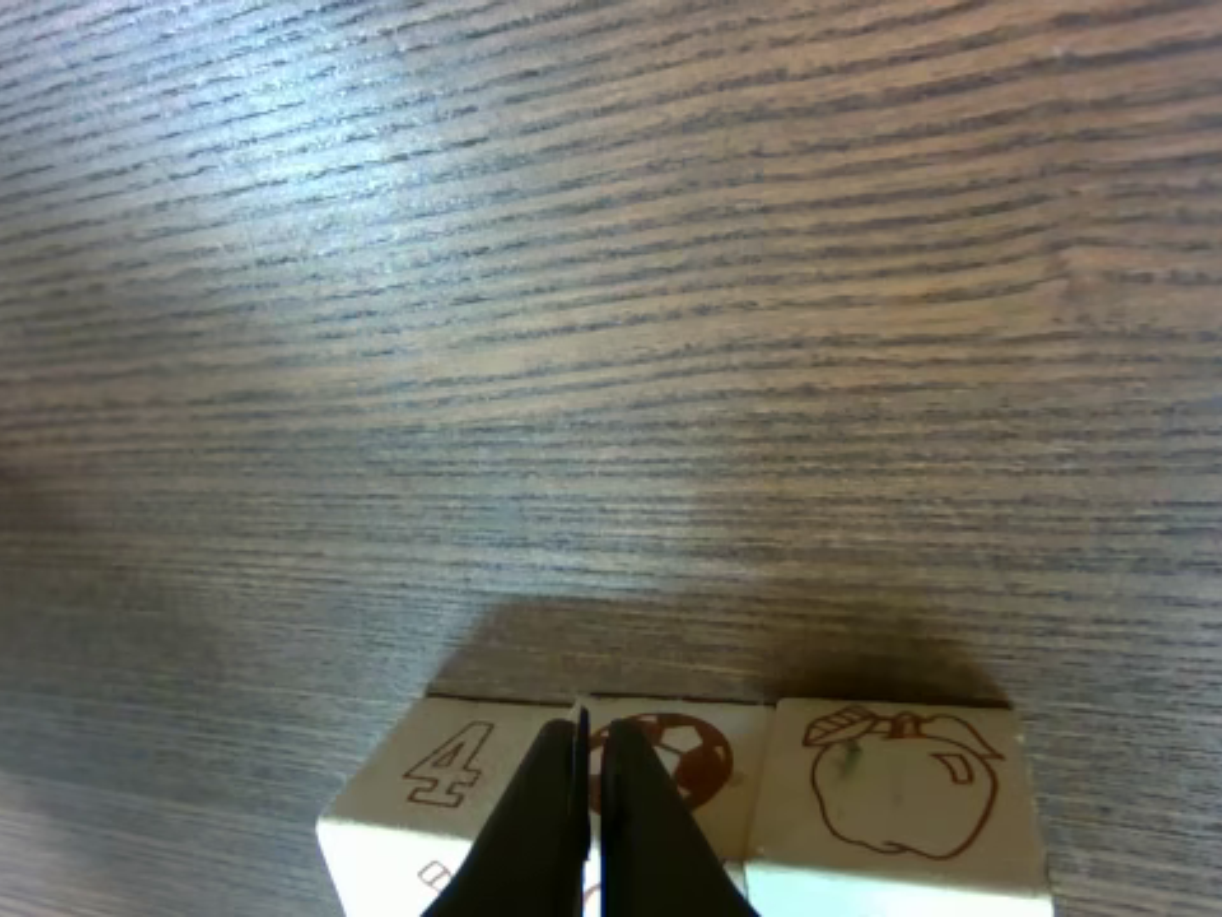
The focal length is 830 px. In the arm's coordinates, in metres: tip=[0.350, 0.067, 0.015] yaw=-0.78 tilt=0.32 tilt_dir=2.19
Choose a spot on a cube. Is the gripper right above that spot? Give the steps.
Cube: at (892, 836)
Where the gripper would land: (648, 639)
Gap right in the image ≈ 0.033 m
Gap up in the image ≈ -0.001 m
Image right, in the arm's axes = (cos(yaw), sin(yaw)) = (cos(-0.78), sin(-0.78)) = (0.711, -0.703)
Image up, in the arm's axes = (-sin(yaw), cos(yaw)) = (0.703, 0.711)
Move = gap right × image right + gap up × image up = 0.033 × (0.711, -0.703) + (-0.001) × (0.703, 0.711) = (0.023, -0.024) m
New position = tip + move = (0.350, 0.067) + (0.023, -0.024) = (0.373, 0.043) m
Distance to move = √(0.023² + (-0.024)²) = 0.033 m
Lined up (within 0.02 m)? 0.033 ≥ 0.02, so no
